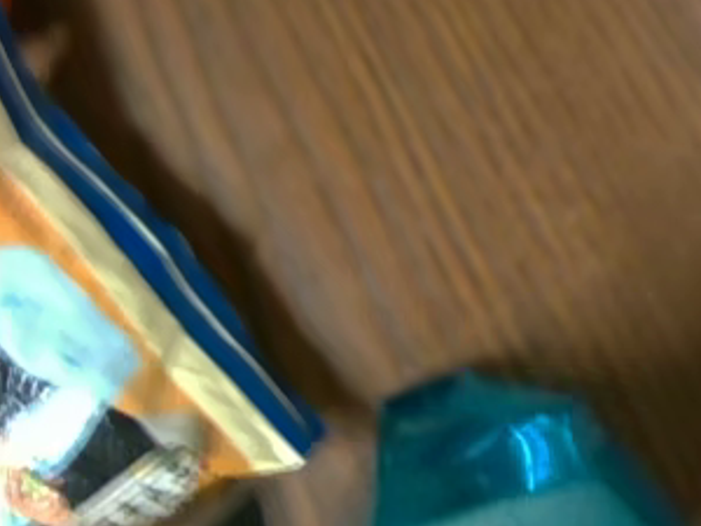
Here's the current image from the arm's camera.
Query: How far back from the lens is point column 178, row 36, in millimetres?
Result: 214 millimetres.
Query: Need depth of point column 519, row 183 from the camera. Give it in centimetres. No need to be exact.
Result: 20 centimetres.
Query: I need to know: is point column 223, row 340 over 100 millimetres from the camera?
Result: Yes.
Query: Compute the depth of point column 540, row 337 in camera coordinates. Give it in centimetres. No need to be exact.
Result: 20 centimetres.
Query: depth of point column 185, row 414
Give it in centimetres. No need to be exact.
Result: 17 centimetres.
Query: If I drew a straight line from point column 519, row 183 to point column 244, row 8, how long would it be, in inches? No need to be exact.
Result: 3 inches.
